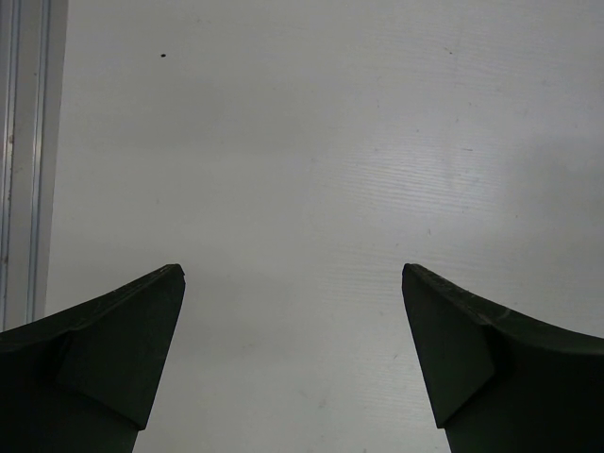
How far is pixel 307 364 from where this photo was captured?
0.362 m

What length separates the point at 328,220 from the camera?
1.169ft

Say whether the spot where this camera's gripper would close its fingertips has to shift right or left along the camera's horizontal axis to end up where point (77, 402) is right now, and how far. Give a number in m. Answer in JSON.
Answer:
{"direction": "left", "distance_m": 0.046}

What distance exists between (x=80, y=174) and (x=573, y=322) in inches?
19.83

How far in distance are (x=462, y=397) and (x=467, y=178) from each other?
0.301m

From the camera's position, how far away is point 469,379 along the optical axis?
0.296 ft

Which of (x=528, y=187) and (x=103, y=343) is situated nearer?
(x=103, y=343)

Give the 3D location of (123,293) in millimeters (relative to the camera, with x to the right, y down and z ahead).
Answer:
(-54, 18, 110)

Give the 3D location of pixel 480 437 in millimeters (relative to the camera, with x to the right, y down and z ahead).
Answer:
(42, 49, 86)

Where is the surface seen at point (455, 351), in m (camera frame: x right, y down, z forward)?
(0.041, 0.032, 0.099)

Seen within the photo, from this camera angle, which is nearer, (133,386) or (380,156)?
(133,386)

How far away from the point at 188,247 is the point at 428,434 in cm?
30.2

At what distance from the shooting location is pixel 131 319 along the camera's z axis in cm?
10.8

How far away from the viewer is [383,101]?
1.155 ft

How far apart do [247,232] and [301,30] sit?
0.653 feet

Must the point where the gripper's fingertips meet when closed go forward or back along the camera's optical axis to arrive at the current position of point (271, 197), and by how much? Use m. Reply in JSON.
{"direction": "forward", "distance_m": 0.206}

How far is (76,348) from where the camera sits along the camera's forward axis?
82 millimetres

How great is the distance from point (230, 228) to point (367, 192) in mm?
136

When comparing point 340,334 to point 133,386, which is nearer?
point 133,386

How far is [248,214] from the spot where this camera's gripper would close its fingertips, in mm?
214

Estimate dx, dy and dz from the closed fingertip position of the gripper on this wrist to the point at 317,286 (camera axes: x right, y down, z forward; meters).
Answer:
(0.018, 0.037, 0.209)

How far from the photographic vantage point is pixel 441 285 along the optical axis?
4.50 inches

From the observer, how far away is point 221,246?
35.7cm

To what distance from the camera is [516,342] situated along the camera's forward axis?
0.071 meters

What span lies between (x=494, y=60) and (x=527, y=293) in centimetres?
22.7
